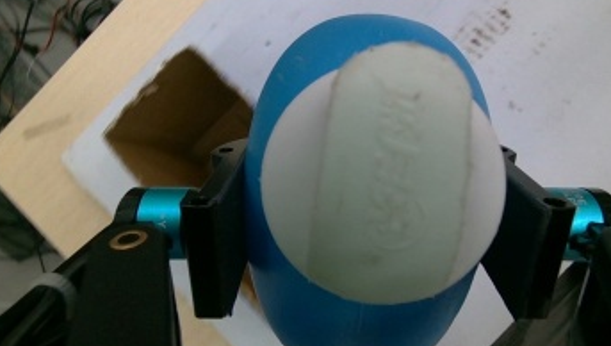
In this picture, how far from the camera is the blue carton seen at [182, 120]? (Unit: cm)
37.6 centimetres.

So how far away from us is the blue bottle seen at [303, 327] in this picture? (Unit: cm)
9.2 centimetres.

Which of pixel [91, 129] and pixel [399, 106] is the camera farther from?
Pixel [91, 129].

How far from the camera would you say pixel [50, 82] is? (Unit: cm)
48.6 centimetres.

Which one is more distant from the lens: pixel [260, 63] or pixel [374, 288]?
Pixel [260, 63].

